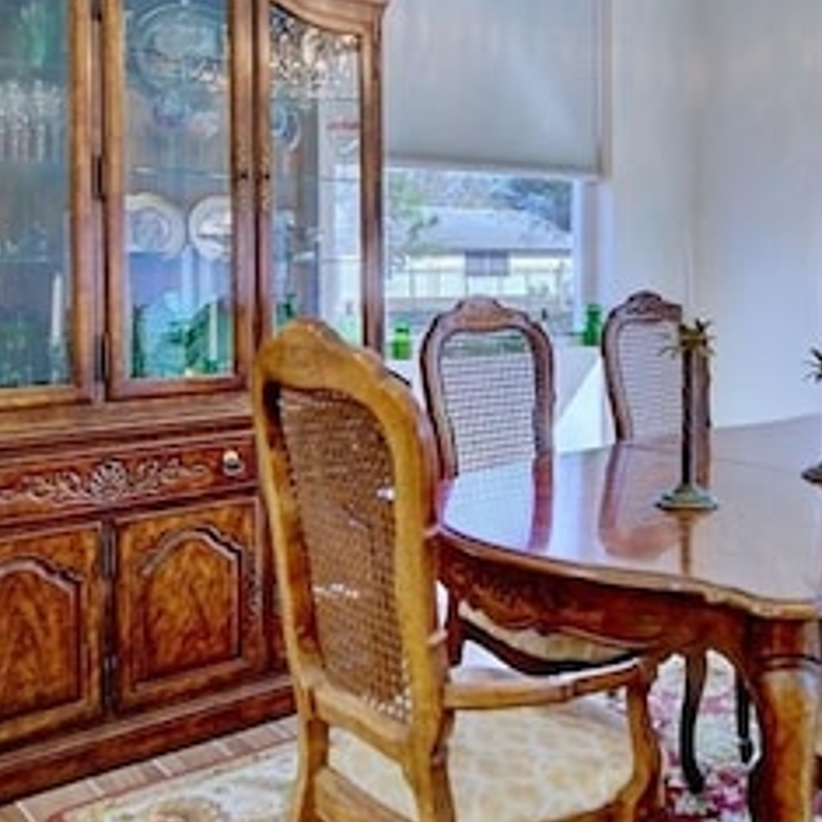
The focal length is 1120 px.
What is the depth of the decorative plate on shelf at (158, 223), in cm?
297.9
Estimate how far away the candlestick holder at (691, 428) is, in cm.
210.5
